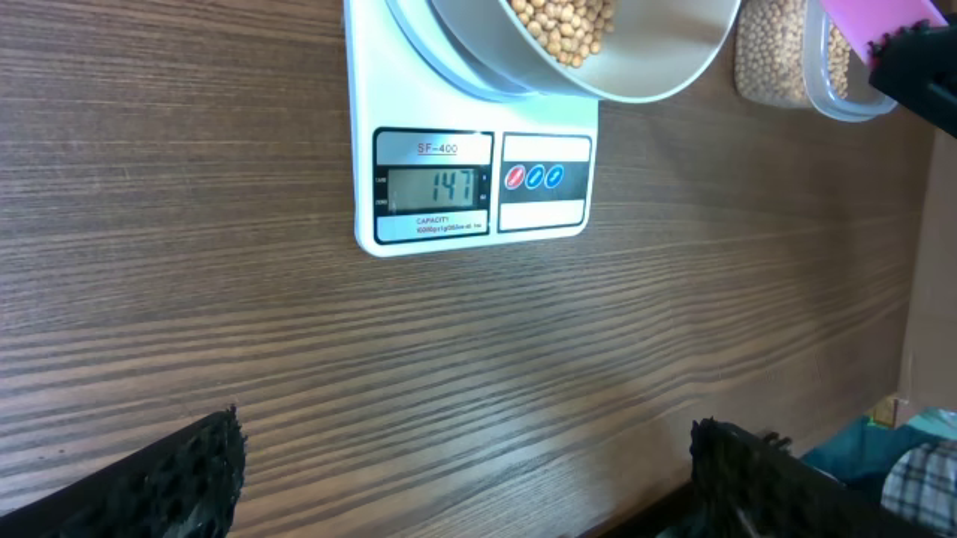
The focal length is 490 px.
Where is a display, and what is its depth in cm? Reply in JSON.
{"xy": [423, 187], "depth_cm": 24.1}
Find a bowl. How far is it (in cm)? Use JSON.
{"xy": [663, 45], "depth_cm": 23.5}
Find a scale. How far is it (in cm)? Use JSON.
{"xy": [473, 147], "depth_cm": 25.1}
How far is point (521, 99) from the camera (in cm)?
25.9
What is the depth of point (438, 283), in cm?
27.5
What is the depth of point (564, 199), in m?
0.29
